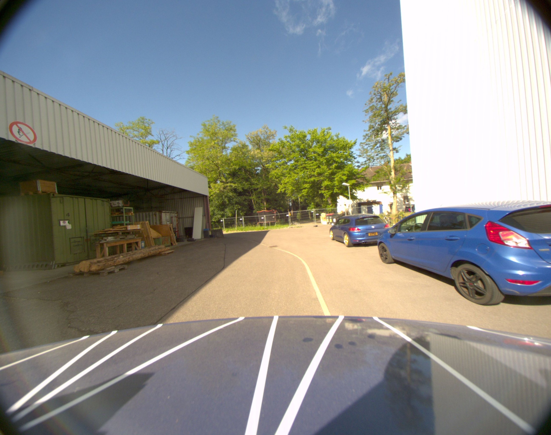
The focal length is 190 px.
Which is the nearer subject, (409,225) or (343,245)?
(409,225)

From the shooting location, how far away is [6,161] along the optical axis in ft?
29.5

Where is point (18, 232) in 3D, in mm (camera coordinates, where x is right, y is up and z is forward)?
(-9907, -476, 7429)

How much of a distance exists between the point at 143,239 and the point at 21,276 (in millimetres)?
4235

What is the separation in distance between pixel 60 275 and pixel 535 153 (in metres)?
15.5

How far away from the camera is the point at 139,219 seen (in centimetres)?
1553

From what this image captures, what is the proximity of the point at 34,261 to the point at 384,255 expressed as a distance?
12.4 metres

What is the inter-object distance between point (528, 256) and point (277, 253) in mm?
7537

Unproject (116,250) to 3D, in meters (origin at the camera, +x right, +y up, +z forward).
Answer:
(-7.37, -1.44, 8.91)

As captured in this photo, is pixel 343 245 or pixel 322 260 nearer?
pixel 322 260

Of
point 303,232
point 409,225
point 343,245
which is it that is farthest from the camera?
point 303,232

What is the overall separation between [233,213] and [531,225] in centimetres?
2774

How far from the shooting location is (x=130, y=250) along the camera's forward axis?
36.3 feet

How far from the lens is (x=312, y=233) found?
52.4 feet

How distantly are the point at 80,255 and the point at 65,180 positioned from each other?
531 cm

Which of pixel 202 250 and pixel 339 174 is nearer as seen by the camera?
pixel 202 250

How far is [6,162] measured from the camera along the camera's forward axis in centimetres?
907

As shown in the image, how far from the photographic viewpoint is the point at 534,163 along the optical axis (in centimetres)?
556

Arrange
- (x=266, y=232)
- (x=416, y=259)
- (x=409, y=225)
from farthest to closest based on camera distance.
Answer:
(x=266, y=232) > (x=409, y=225) > (x=416, y=259)

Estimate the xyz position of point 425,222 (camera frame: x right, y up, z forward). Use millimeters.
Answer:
(2982, -64, 3884)

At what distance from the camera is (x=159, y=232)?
41.2 feet

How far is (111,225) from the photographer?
992 cm

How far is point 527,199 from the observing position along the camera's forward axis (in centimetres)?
578
